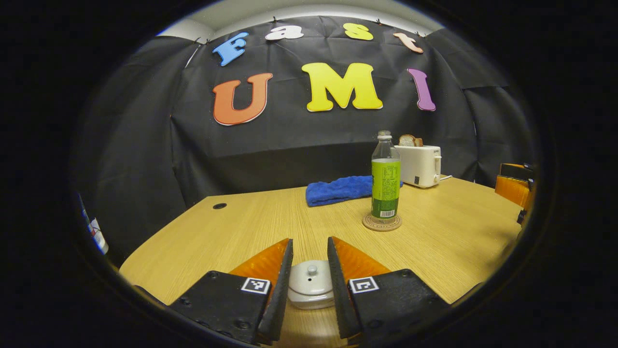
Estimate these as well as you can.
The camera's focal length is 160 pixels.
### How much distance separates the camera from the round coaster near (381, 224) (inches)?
About 10.8 in from the camera.

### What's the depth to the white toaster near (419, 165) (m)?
0.413 m or so.

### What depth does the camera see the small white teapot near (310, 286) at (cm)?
8.0 cm or so.

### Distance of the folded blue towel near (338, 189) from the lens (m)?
It's 0.485 m away.

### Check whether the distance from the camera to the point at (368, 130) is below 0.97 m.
Yes

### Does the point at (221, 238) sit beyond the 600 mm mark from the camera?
No

